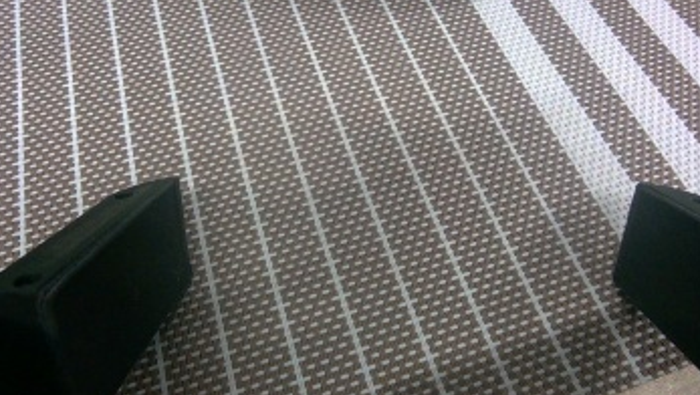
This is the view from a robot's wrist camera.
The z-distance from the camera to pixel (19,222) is 10.0 centimetres.
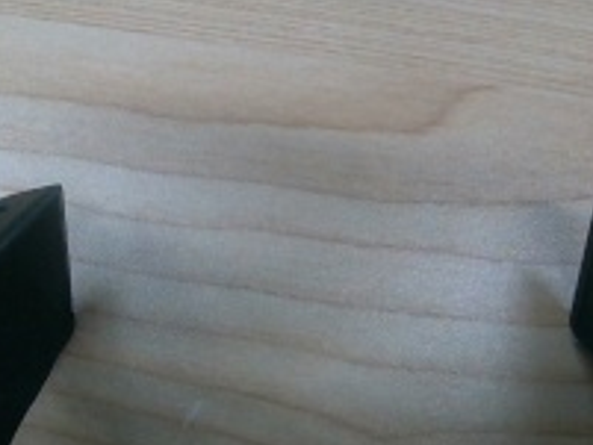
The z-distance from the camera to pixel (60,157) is 14.5 centimetres.
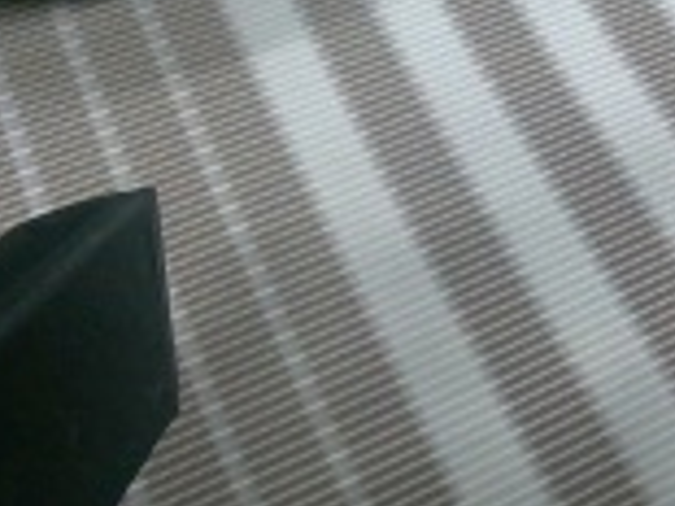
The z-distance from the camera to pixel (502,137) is 14.8 centimetres.
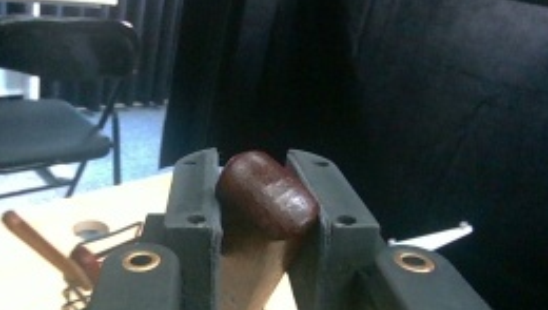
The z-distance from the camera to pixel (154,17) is 248.0 centimetres.
